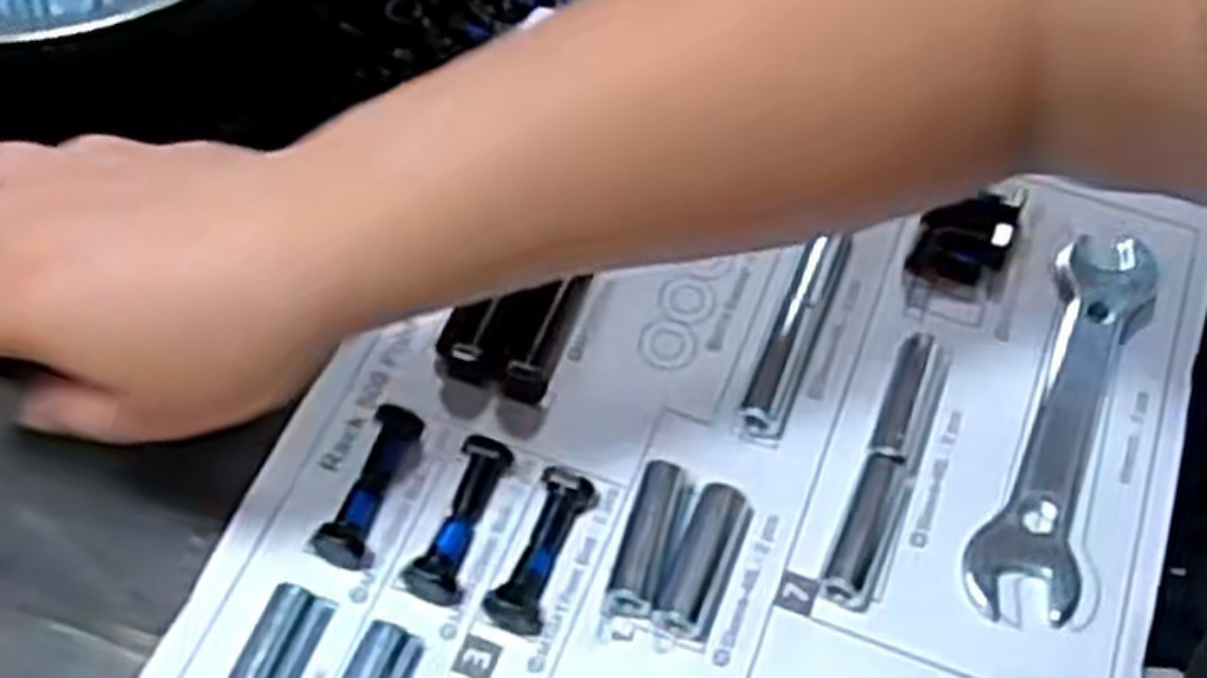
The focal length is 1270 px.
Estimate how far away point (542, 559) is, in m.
0.391
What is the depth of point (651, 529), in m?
0.393
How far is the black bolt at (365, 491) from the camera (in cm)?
40.6
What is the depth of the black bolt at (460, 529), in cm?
40.6
